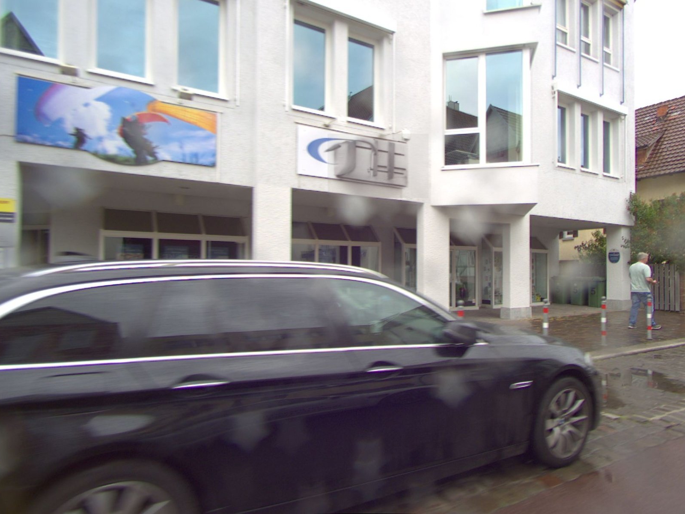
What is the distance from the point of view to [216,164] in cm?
805

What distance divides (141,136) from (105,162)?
715mm

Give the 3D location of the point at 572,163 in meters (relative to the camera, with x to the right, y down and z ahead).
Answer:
(7.21, -2.81, 12.84)

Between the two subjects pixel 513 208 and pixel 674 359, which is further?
pixel 513 208

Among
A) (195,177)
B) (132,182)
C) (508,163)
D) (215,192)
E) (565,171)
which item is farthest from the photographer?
(565,171)

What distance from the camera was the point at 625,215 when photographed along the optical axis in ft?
46.9

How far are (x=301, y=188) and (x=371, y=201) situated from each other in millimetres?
2311

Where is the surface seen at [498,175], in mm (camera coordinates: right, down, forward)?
(3650, -1825, 9617)

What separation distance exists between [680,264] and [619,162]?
12.6ft

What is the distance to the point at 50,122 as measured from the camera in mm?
6901

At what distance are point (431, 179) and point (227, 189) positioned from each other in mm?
4738

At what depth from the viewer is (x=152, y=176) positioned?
8219 mm

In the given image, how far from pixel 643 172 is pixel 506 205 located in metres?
15.1

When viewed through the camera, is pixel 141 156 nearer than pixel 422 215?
Yes

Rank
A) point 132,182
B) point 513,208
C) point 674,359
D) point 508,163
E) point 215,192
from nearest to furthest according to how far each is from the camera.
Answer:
1. point 674,359
2. point 132,182
3. point 508,163
4. point 215,192
5. point 513,208

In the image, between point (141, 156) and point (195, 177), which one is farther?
point (195, 177)

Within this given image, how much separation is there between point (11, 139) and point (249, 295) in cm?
565

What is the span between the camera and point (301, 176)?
8570 millimetres

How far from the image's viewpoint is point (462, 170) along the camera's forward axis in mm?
9889

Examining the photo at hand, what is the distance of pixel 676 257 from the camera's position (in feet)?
42.6

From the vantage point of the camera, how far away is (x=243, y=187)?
30.1ft

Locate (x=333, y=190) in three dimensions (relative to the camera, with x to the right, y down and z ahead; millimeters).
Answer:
(-176, -1389, 9214)

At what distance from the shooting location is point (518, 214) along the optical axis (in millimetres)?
11634
